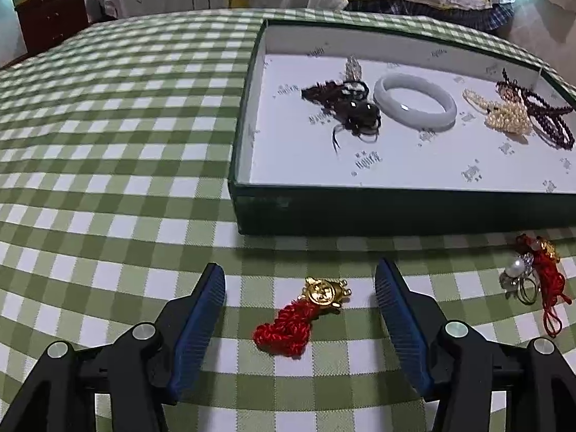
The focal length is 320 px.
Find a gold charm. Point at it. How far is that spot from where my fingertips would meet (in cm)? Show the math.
Where the fingertips would meet: pixel (300, 272), depth ≈ 13.1 cm
Gold charm: pixel (323, 292), depth ≈ 12.5 cm
Ahead = object depth - fingertip depth = 12.5 - 13.1 = -0.6 cm
Right of the fingertips ≈ 0.9 cm
Down from the fingertips ≈ 0.7 cm
Distance = √(ahead² + right² + down²) = √((-0.6)² + 0.9² + 0.7²) = 1.3 cm
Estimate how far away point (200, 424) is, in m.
0.088
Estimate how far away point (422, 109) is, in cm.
23.3
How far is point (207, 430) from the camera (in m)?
0.087
